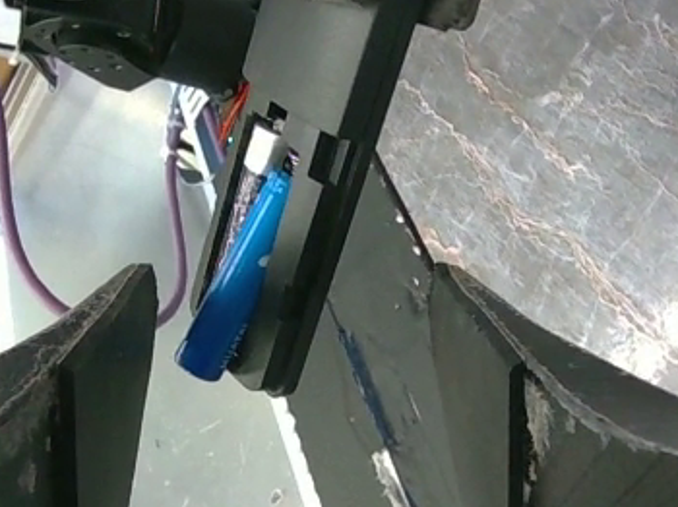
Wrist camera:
point-to-point distance point column 514, row 31–the blue battery at pixel column 237, row 273 (inches):
8.7
point column 603, row 155 depth value (inches):
11.1
distance camera to the blue battery at pixel column 237, row 273 (inches):
5.6
lens-to-point column 508, row 399 distance (inches):
3.8
point column 425, row 4 camera range (inches):
4.8
3D distance between point column 31, row 107 and point column 508, row 399 (inches):
31.0
depth at point column 498, row 18 (inches):
12.8
